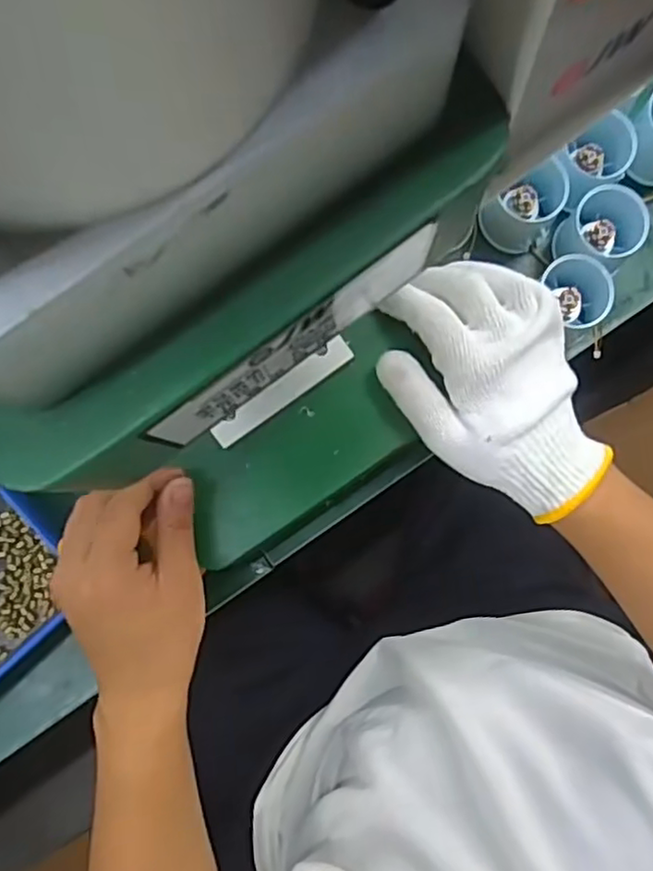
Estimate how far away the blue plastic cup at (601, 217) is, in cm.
48.6
